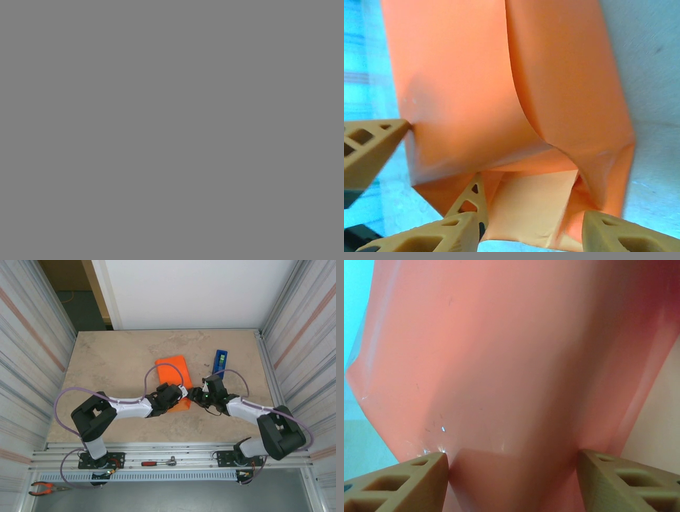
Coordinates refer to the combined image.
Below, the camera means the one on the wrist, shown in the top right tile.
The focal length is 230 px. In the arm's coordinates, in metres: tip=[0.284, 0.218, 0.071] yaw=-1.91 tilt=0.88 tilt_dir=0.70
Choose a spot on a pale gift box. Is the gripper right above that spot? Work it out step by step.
Pale gift box: at (531, 202)
Spot straight below the gripper: (589, 198)
Offset right in the image ≈ -0.062 m
Offset up in the image ≈ -0.021 m
Image right, in the arm's axes = (cos(yaw), sin(yaw)) = (cos(-1.91), sin(-1.91)) = (-0.333, -0.943)
Image up, in the arm's axes = (-sin(yaw), cos(yaw)) = (0.943, -0.333)
Move = offset right · image right + offset up · image up = -0.062 · (-0.333, -0.943) + (-0.021) · (0.943, -0.333) = (0.001, 0.065) m
Goal = tip + move = (0.284, 0.218) + (0.001, 0.065) = (0.285, 0.283) m
Length of the move = √(0.001² + 0.065²) = 0.065 m
Lined up (within 0.02 m)? 0.065 ≥ 0.02, so no
